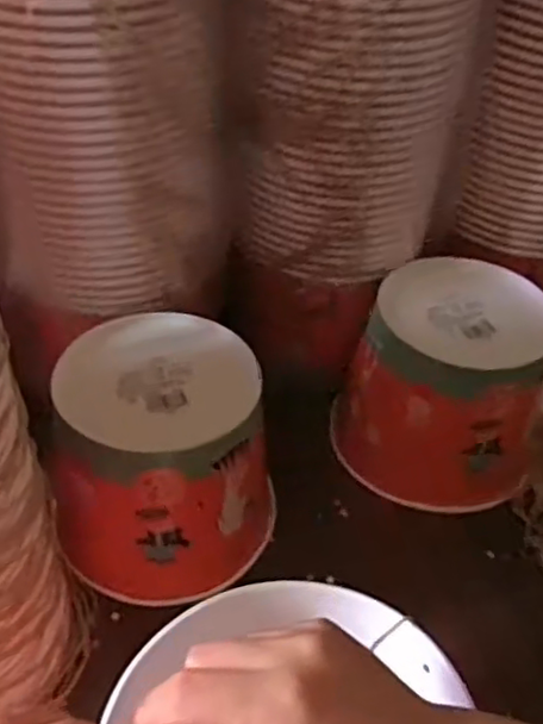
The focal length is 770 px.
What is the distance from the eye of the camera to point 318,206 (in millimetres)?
542

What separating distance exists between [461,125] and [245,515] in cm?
31.8

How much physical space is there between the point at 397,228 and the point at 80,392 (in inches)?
10.19

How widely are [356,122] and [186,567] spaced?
30.7 centimetres

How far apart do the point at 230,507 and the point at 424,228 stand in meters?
0.268

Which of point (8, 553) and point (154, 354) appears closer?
point (8, 553)

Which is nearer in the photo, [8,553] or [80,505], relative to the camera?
[8,553]

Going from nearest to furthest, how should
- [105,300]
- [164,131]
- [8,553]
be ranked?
[8,553] → [164,131] → [105,300]

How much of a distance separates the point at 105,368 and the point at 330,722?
1.023 ft

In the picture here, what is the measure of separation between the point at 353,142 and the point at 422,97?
54 millimetres

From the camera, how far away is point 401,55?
48.0cm

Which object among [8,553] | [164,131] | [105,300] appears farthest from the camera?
[105,300]

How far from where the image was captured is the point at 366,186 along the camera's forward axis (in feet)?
1.743

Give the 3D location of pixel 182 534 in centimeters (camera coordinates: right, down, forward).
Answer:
(-5.6, 11.1, 48.5)

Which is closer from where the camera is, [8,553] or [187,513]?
[8,553]

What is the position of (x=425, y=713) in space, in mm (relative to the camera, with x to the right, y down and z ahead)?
(59, 136, 284)

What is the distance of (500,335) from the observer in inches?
21.71

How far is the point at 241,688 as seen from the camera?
0.250 metres

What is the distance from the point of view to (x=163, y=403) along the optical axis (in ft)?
1.597

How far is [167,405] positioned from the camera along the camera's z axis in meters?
0.484

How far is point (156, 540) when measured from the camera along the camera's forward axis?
48.5 centimetres

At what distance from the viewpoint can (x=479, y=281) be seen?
58.4 cm

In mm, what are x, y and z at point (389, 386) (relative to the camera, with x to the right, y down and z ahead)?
(86, 19, 556)
